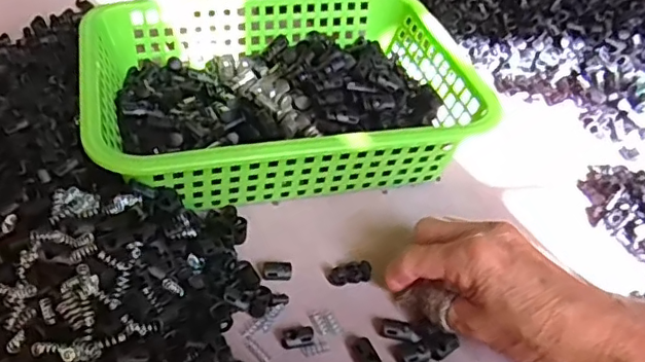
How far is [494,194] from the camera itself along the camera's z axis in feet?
1.625

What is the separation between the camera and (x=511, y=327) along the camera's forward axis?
323 millimetres

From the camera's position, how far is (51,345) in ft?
0.975

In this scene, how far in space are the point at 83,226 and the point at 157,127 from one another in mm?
111

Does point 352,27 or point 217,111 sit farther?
point 352,27

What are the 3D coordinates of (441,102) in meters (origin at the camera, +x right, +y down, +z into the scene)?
(0.097, -0.064, 0.497)

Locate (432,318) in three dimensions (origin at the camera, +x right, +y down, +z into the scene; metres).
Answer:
(0.068, 0.085, 0.367)

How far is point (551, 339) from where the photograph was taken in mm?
316

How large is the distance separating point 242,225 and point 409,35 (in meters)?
0.253

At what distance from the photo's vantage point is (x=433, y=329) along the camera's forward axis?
1.216 ft

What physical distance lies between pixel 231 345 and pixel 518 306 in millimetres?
169

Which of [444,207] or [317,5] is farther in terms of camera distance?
[317,5]

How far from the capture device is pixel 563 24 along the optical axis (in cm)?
66.4

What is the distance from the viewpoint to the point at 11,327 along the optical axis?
0.303 meters

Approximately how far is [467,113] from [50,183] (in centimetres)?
31.0

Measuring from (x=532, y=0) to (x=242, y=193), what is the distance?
434 millimetres

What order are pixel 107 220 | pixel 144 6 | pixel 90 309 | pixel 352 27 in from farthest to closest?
pixel 352 27 → pixel 144 6 → pixel 107 220 → pixel 90 309

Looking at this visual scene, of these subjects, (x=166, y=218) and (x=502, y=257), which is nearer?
(x=502, y=257)

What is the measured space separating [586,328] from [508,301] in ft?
0.128

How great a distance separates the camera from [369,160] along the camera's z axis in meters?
0.431

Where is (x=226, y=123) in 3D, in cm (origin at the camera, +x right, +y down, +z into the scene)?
(-7.8, -4.6, 47.6)

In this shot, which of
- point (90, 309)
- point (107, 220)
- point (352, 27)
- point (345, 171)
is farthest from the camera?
point (352, 27)

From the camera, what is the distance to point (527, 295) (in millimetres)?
322
